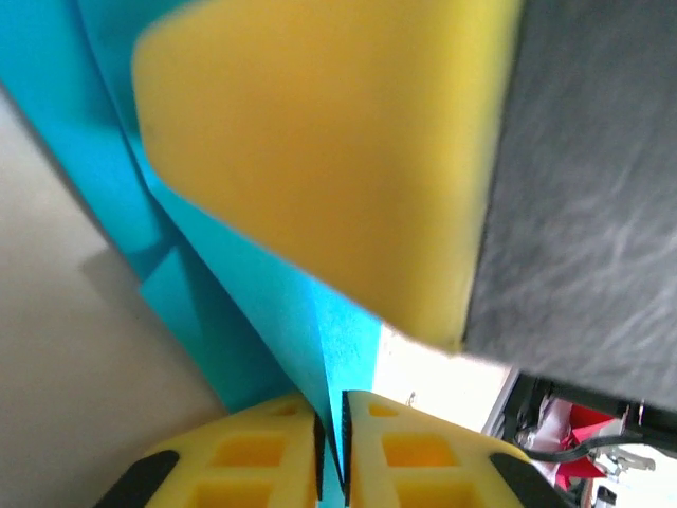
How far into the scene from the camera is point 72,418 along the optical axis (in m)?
0.061

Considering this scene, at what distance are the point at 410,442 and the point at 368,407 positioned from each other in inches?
0.45

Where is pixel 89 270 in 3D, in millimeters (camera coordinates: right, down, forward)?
(-35, 2, 59)

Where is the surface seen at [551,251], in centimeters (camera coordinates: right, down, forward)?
(1.7, 0.0, 3.3)

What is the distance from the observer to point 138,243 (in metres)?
0.063

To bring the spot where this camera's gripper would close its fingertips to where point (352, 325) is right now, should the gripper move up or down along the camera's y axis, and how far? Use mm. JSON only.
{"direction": "up", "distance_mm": 17}

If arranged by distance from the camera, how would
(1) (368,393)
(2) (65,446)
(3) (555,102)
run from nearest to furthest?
(3) (555,102) < (2) (65,446) < (1) (368,393)

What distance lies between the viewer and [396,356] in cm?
14.4

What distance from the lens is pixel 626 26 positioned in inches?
1.08

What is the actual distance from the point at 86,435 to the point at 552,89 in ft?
0.244

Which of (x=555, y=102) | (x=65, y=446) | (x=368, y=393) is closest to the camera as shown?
(x=555, y=102)

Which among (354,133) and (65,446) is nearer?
(354,133)

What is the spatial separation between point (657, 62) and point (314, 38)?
0.95 inches

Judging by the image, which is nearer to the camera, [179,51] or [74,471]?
[179,51]

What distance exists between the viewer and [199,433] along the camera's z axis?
70 millimetres

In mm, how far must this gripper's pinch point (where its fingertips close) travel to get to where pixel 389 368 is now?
52

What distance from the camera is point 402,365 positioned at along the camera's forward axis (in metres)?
0.150

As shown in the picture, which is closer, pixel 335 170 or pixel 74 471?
pixel 335 170

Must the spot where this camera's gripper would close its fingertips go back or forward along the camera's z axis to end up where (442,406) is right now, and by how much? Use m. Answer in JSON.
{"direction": "forward", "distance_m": 0.101}

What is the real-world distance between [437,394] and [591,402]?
24.4 cm

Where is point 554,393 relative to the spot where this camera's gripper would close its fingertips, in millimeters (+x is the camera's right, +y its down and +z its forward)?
(197, 86, 272)

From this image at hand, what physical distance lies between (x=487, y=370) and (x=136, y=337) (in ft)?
0.741

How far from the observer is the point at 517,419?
320 mm

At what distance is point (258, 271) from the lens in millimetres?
69

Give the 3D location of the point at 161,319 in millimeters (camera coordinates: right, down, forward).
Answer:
(-28, 10, 69)

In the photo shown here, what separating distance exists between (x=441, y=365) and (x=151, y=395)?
0.139 meters

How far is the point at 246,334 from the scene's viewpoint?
0.266 ft
